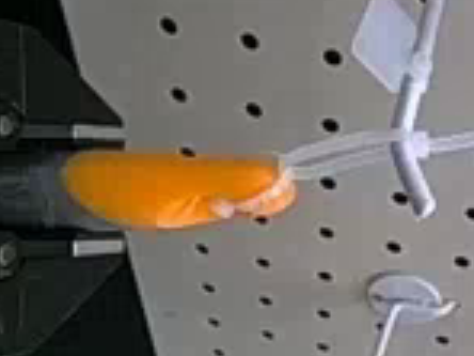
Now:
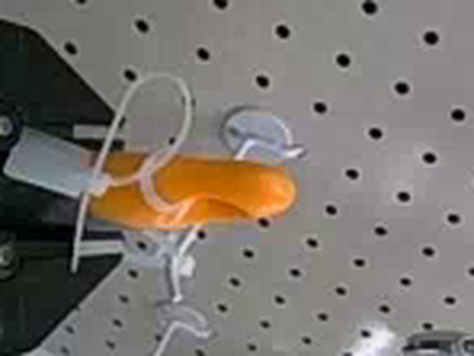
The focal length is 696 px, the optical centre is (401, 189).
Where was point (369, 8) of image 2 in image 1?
out of view
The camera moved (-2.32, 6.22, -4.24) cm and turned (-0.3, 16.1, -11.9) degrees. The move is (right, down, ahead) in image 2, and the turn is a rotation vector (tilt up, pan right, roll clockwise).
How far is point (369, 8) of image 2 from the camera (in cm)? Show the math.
In image 1: out of view, so can't triangulate
Depth ≈ 29.0 cm
